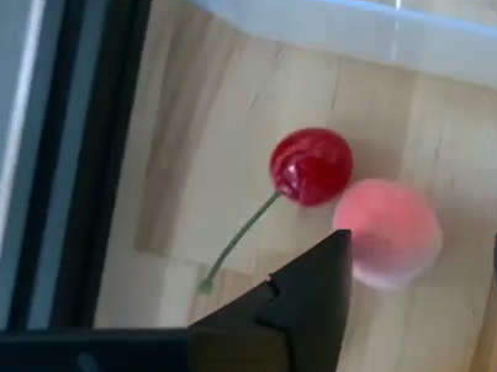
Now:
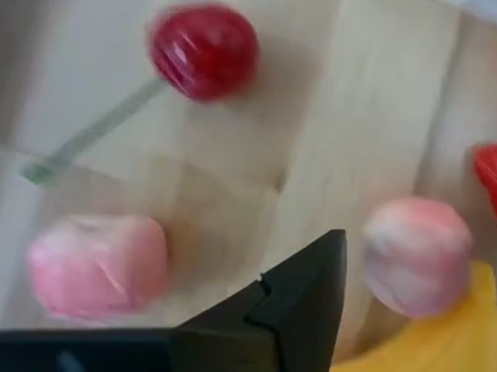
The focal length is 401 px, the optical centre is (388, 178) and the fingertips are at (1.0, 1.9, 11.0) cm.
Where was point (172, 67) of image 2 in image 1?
[286, 180]
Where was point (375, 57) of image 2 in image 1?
[447, 143]
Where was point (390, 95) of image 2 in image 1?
[464, 173]
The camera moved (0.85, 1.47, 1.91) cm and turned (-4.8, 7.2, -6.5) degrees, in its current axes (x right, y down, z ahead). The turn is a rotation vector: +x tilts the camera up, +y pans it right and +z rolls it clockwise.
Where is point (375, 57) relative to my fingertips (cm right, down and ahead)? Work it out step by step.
Same point in image 1: (447, 143)
Lens distortion: small
Without the rotation = (447, 143) rotated by (4.8, -7.2, 6.5) degrees = (402, 114)
Parallax in y = 114 - 57 = 57 px
Pixels from centre = 114 - 178 = -64 px
Depth = (focal length · move down - pixels from centre · move ahead) / parallax = (401 · 1.47 - (-64) · 1.91) / 57 = (589.47 - (-122.24)) / 57 = 711.71 / 57 = 12.5 cm
Right of the camera = (x - centre x) · depth / focal length = (375 - 388) · 12.5 / 401 = -0.4 cm
Down from the camera = (y - centre y) · depth / focal length = (57 - 178) · 12.5 / 401 = -3.8 cm
From the fingertips = (right, down, depth) - fingertips = (-0.4, -3.8, 12.5) - (1.0, 1.9, 11.0) = (-1.4, -5.7, 1.5) cm
Is that point where the fingertips would close? no
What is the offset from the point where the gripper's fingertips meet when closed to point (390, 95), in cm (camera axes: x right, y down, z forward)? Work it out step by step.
Same point in image 1: (464, 173)
Lens distortion: small
Without the rotation = (464, 173) rotated by (4.8, -7.2, 6.5) degrees = (415, 145)
Parallax in y = 145 - 95 = 50 px
Pixels from centre = 145 - 178 = -33 px
Depth = (focal length · move down - pixels from centre · move ahead) / parallax = (401 · 1.47 - (-33) · 1.91) / 50 = (589.47 - (-63.03)) / 50 = 652.5 / 50 = 13.1 cm
Right of the camera = (x - centre x) · depth / focal length = (390 - 388) · 13.1 / 401 = 0.1 cm
Down from the camera = (y - centre y) · depth / focal length = (95 - 178) · 13.1 / 401 = -2.7 cm
From the fingertips = (right, down, depth) - fingertips = (0.1, -2.7, 13.1) - (1.0, 1.9, 11.0) = (-0.9, -4.6, 2.1) cm
Is that point where the fingertips would close? no
